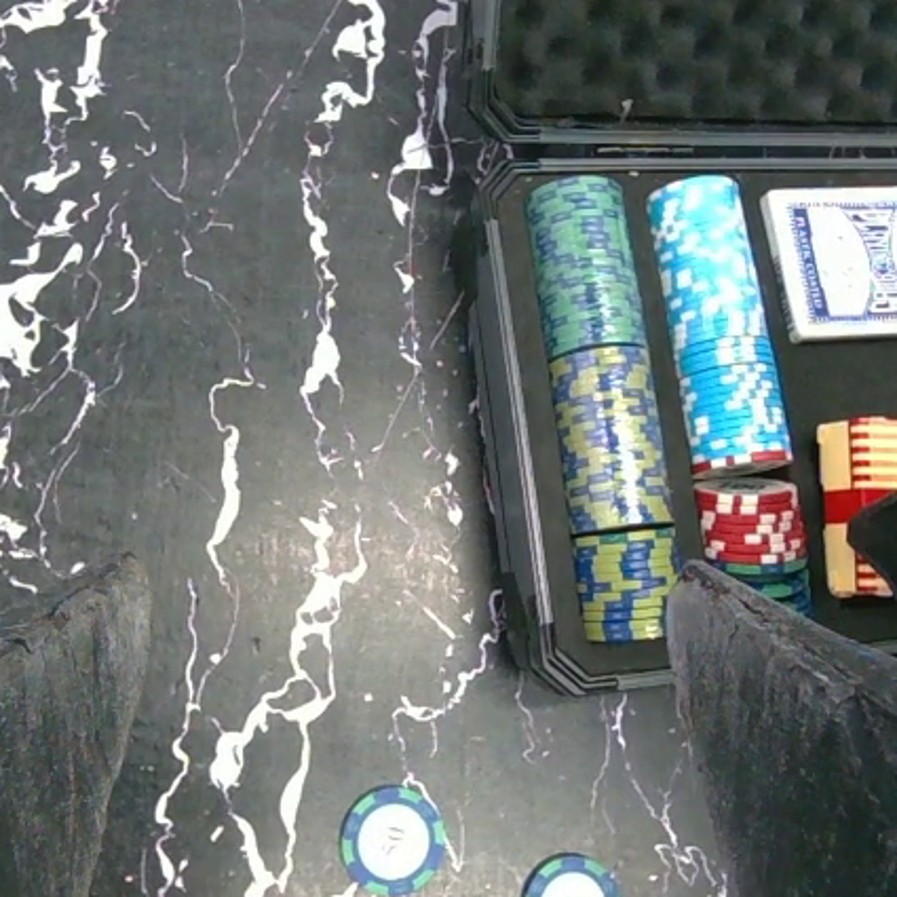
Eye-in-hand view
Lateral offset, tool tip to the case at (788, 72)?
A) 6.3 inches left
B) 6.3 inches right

B

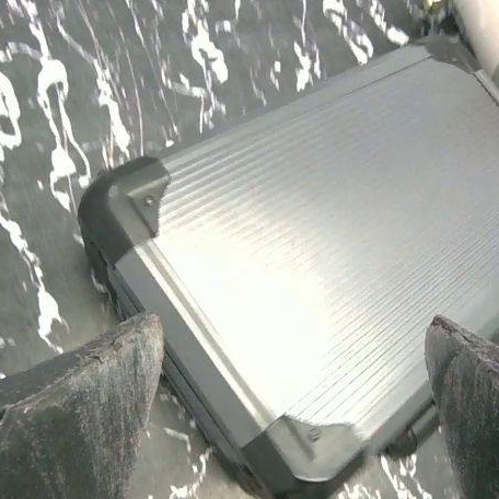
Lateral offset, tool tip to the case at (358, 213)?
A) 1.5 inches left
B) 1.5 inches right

B

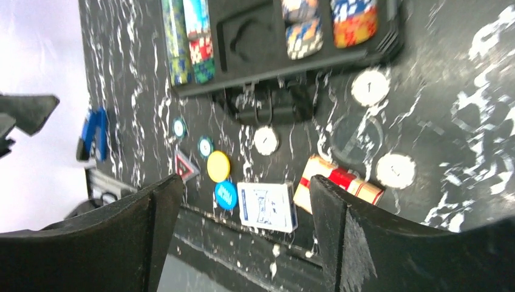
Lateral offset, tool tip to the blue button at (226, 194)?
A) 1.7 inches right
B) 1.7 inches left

B

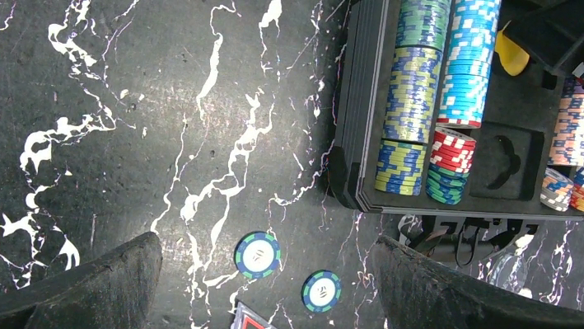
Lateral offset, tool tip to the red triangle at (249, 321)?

0.6 inches left

